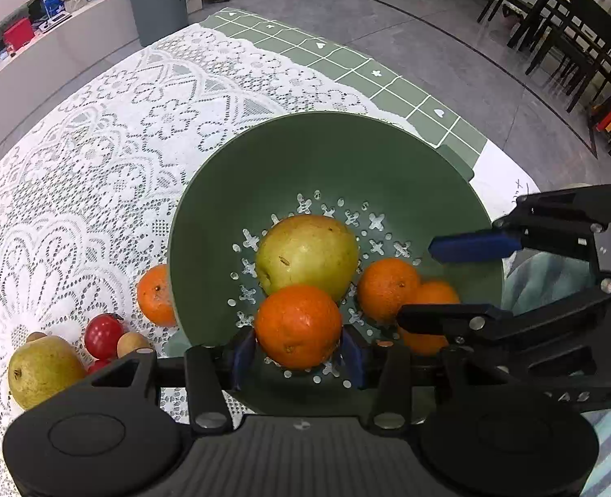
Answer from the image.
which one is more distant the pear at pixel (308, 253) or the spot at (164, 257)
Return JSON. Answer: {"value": "spot at (164, 257)"}
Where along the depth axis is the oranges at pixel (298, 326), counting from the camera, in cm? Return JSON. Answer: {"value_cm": 13.5}
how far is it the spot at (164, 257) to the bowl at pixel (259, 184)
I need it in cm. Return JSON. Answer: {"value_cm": 9.6}
